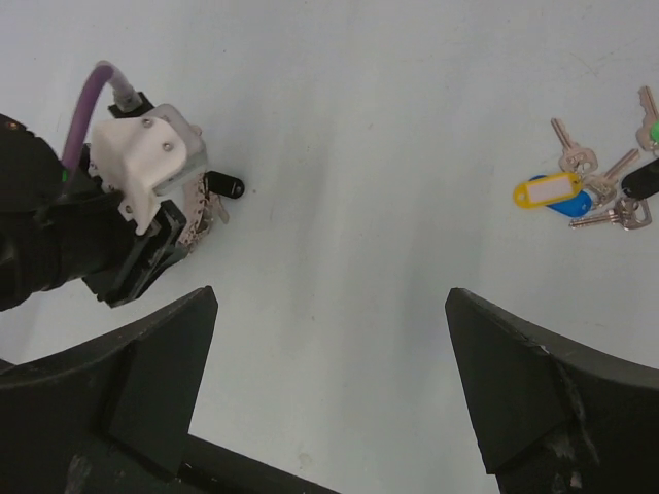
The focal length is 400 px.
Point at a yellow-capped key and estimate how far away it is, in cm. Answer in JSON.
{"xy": [557, 187], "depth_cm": 31.3}
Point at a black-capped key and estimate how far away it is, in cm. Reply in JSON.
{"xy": [639, 184], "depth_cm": 29.6}
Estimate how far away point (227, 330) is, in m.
0.394
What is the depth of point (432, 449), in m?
0.314
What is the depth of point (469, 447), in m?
0.306
